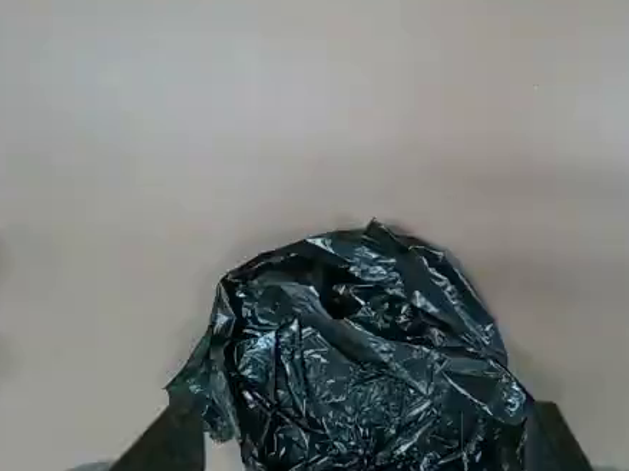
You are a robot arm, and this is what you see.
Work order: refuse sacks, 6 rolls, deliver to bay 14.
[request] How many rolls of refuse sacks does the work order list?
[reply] The work order lists 6 rolls of refuse sacks.
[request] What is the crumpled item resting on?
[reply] The crumpled black plastic bag is resting on a plain, light-coloured surface.
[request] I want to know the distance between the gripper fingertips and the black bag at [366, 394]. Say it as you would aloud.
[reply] forty-five centimetres
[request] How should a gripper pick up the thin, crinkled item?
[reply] Pinch a raised fold and lift gently.
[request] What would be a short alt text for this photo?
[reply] Crumpled black plastic bag on a pale surface
